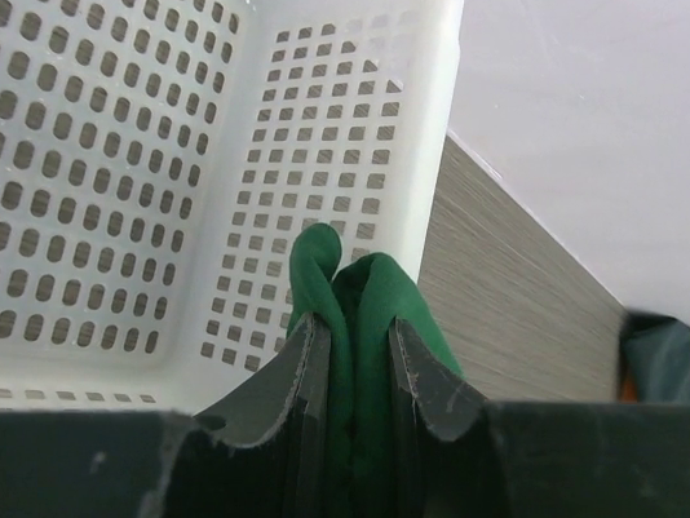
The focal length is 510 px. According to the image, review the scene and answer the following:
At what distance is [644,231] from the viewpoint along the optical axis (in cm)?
42.8

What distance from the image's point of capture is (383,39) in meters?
0.218

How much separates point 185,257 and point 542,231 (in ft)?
1.162

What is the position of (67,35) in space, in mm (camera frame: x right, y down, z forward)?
(-110, -89, 205)

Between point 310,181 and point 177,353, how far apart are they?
0.105 meters

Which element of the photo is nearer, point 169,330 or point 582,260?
point 169,330

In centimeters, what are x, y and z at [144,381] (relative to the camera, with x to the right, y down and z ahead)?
(-9.2, 5.6, 23.6)

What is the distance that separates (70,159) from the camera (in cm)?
20.8

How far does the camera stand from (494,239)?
0.425 metres

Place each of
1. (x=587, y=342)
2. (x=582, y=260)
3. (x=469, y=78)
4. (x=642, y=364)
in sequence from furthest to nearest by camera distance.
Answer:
(x=642, y=364), (x=587, y=342), (x=582, y=260), (x=469, y=78)

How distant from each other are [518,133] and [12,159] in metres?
0.293

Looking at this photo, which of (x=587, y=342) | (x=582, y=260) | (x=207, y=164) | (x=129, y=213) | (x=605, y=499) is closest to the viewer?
(x=605, y=499)

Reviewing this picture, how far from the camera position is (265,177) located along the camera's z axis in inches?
9.61

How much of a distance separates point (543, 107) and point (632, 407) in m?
0.314

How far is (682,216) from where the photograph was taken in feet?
1.244

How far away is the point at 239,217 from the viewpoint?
0.248 metres

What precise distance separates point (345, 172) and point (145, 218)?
0.094 meters

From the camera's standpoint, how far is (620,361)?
25.73 inches

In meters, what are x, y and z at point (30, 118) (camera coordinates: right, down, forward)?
(-0.120, -0.054, 0.198)

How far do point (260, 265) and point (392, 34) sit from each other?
11.7cm

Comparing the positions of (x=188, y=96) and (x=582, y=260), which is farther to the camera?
(x=582, y=260)

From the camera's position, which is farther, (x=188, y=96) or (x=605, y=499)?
(x=188, y=96)

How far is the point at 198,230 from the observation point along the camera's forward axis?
254 mm
